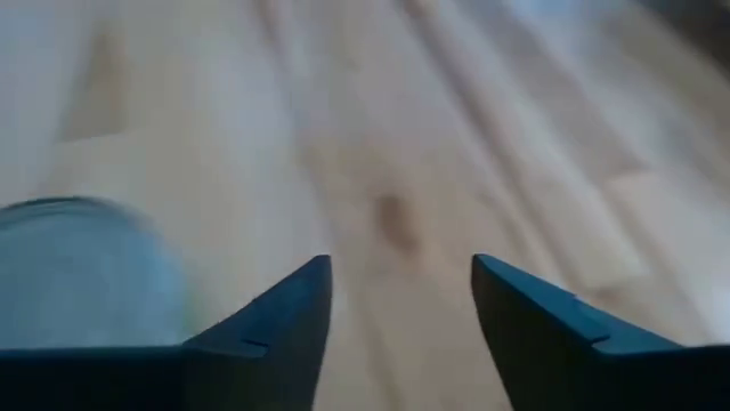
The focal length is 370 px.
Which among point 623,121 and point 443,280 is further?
point 623,121

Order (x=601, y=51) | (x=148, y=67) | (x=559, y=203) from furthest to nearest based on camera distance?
(x=601, y=51)
(x=148, y=67)
(x=559, y=203)

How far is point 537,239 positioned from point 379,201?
7.9cm

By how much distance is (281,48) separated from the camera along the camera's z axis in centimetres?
23.5

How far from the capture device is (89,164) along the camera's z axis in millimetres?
181

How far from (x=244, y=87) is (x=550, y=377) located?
0.21m

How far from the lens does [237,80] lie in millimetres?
218

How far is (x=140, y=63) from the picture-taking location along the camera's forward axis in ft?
0.72

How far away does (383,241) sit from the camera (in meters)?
0.17

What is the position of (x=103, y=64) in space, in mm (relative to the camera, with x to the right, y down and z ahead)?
(-157, -83, 216)

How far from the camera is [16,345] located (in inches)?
5.16

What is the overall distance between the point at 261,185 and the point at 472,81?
0.479 feet

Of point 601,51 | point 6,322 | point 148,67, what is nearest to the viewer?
point 6,322

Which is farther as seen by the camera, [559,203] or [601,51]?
[601,51]

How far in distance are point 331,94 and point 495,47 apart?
12.2 centimetres

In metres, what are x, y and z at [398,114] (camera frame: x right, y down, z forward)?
(0.017, -0.053, 0.215)

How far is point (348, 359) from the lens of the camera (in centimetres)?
14.6

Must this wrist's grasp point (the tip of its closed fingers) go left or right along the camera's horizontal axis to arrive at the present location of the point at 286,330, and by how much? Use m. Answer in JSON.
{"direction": "left", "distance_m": 0.025}

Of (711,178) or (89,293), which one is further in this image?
(711,178)

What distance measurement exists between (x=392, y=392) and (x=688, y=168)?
20.9cm

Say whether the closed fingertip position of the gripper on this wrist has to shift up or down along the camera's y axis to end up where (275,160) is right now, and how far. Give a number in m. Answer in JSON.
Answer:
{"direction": "up", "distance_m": 0.042}

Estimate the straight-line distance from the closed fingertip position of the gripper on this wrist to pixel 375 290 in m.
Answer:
0.06

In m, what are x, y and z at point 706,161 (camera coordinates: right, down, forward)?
(0.197, -0.026, 0.215)

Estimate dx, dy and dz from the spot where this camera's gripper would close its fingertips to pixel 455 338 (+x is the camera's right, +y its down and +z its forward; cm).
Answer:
(2.5, 3.6, 4.4)

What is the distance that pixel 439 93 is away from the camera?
0.23 meters

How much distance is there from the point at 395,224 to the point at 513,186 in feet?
0.22

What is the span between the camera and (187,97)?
8.20 inches
